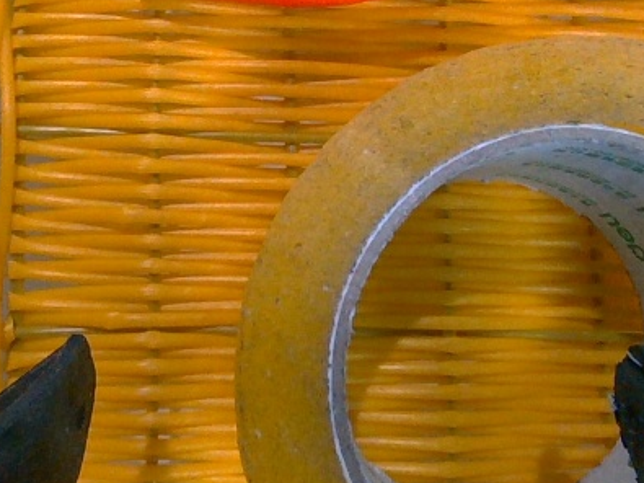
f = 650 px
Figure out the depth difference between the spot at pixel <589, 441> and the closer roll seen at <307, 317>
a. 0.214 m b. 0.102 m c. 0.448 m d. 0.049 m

d

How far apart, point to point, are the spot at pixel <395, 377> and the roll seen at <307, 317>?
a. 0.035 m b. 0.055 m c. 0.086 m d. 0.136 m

b

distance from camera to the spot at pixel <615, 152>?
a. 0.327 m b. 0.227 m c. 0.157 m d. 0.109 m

d

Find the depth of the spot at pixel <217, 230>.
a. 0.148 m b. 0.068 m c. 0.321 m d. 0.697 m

a

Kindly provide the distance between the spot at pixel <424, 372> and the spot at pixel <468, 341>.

0.012 m

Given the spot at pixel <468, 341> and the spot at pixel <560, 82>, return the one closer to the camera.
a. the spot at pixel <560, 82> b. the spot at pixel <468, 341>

a

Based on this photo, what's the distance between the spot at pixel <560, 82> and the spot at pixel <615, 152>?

0.016 m

